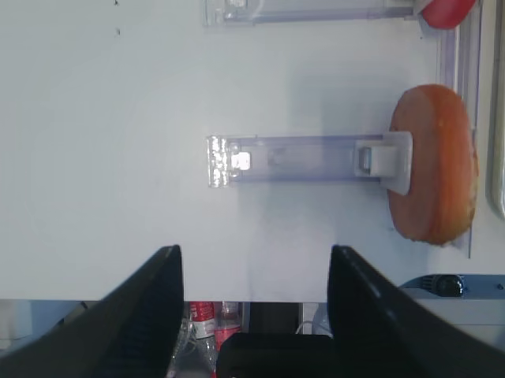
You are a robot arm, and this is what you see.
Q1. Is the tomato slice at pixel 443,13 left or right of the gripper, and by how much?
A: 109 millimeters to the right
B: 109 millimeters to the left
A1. A

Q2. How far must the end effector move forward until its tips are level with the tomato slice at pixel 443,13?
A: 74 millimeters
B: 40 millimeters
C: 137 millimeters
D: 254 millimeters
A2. C

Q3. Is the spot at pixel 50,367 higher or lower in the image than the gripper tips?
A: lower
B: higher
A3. A

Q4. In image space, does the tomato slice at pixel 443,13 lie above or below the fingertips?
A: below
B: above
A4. B

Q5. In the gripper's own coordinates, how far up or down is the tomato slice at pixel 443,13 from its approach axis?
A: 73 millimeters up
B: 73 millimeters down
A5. A

